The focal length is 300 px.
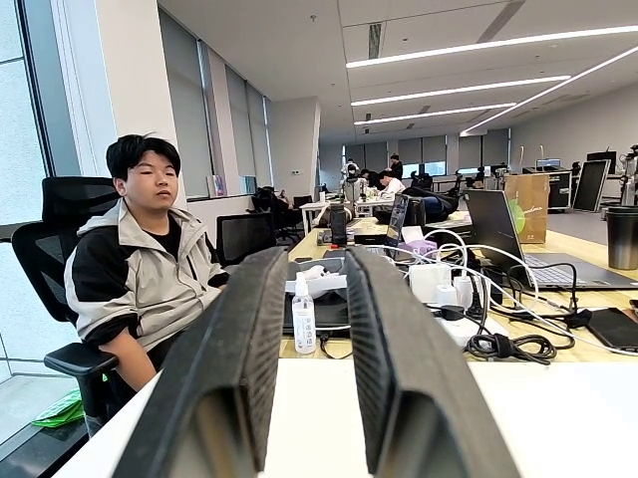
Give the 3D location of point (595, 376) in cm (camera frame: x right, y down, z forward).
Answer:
(37.3, 17.5, 40.2)

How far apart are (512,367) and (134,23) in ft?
6.254

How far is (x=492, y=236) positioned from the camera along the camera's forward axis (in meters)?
0.894

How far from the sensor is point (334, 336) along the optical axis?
0.580 m

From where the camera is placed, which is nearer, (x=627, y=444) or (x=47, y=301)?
(x=627, y=444)

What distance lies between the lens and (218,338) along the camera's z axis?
60 mm

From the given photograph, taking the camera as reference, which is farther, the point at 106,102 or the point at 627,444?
the point at 106,102

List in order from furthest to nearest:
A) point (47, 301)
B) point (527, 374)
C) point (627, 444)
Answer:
point (47, 301) → point (527, 374) → point (627, 444)

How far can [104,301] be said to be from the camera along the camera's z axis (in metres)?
0.829

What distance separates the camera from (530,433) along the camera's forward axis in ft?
1.067

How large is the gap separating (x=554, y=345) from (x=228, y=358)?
61.5 centimetres

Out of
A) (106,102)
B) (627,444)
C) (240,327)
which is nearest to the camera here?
(240,327)

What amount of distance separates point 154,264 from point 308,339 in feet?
2.135

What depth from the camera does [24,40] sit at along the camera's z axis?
121.5 cm

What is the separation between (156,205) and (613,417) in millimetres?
1086

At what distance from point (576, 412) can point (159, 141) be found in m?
1.116

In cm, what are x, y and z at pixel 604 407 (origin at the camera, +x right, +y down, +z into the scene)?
(33.4, 18.8, 34.7)

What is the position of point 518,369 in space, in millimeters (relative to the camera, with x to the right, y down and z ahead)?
(287, 175, 430)

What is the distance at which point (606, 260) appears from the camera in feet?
2.971

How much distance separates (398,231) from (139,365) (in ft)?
2.984

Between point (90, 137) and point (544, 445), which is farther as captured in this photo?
point (90, 137)

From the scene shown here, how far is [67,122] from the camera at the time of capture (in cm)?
128.5

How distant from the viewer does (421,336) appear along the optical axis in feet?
0.205
